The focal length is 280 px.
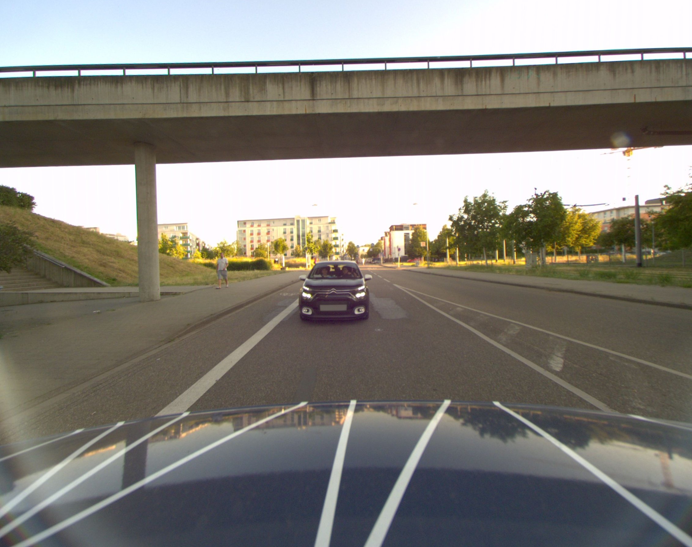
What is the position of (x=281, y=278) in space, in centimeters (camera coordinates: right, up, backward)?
(-479, -34, -2107)

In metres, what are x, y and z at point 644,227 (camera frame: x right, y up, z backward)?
(30.29, 4.61, -27.04)

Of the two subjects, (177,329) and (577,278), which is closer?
(177,329)

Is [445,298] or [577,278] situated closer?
[445,298]

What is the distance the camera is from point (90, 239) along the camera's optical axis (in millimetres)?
22050

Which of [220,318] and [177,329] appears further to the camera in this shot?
[220,318]

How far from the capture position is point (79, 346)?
5.52 meters

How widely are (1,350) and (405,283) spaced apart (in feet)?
49.9

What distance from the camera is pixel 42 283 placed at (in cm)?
1443

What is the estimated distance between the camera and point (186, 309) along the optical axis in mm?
8810

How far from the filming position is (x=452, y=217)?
27583mm

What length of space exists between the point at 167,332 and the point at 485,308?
8654 millimetres

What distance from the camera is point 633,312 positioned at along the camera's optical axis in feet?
25.4

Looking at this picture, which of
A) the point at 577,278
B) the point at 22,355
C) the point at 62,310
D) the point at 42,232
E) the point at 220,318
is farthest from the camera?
the point at 42,232

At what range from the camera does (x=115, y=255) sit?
20.9 m

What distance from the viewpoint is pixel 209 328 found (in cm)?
692

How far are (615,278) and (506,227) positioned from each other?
7.42 m

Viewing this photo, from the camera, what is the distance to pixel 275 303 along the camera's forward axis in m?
10.5

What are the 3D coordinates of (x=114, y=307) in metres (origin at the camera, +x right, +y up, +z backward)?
(-7.99, -1.15, -9.94)

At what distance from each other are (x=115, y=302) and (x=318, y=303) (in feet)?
32.4

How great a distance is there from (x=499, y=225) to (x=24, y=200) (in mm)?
38101

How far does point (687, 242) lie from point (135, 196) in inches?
1539

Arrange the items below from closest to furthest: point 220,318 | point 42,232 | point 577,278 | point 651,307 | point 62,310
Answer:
1. point 220,318
2. point 651,307
3. point 62,310
4. point 577,278
5. point 42,232
